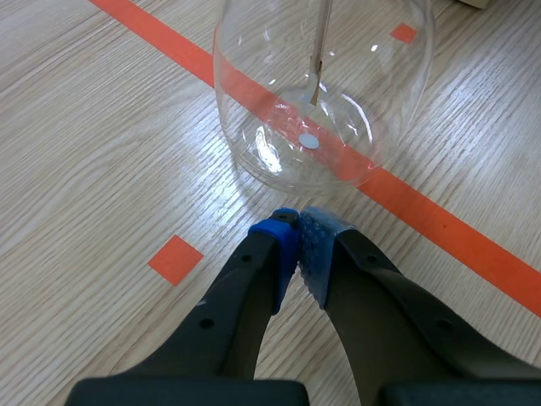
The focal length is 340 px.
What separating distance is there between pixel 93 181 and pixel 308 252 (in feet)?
0.420

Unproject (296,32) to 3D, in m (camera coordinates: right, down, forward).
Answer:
(0.018, -0.118, 0.233)

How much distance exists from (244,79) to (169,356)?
18.3 centimetres

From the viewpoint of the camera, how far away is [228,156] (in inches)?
7.53

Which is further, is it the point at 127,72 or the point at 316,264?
the point at 127,72

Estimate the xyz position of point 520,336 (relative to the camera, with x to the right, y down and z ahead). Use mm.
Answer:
(111, 59, 145)

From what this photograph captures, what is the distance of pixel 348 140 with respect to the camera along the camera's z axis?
0.194 metres

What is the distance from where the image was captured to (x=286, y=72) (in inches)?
8.55

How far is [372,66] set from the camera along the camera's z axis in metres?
0.218

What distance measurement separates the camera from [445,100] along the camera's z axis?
0.672 feet

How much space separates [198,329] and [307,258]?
73 millimetres

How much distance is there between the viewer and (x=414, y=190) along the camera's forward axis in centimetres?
17.8

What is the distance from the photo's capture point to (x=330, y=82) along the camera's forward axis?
0.213 meters

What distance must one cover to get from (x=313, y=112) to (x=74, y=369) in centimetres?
18.0

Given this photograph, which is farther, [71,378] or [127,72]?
[127,72]

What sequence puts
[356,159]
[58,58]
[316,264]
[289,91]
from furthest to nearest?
1. [58,58]
2. [289,91]
3. [356,159]
4. [316,264]

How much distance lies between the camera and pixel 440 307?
8.4 centimetres

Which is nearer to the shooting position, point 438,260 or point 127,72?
point 438,260

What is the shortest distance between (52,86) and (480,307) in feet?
0.913

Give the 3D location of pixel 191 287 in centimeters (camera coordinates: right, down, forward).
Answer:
(-3.8, 4.1, 16.0)

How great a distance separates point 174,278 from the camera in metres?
0.162

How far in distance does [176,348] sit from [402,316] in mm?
55

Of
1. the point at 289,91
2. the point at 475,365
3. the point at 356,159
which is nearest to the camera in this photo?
the point at 475,365
